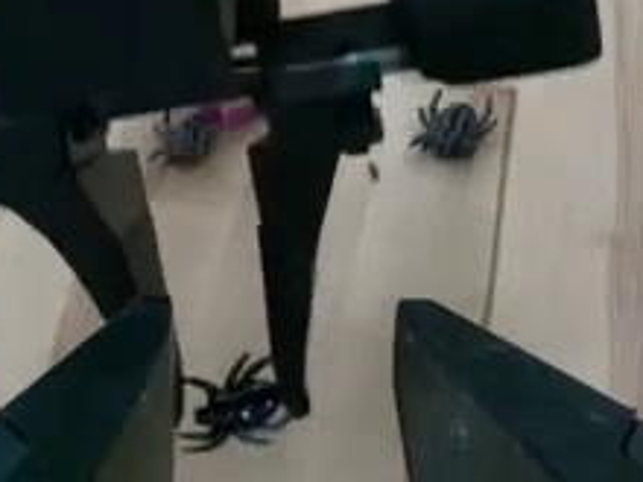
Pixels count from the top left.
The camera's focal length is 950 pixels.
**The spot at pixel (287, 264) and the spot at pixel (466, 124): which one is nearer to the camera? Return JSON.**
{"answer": "spot at pixel (287, 264)"}

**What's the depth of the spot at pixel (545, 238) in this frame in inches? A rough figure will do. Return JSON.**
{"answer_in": 12}

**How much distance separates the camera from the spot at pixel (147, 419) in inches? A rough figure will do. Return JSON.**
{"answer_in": 3}

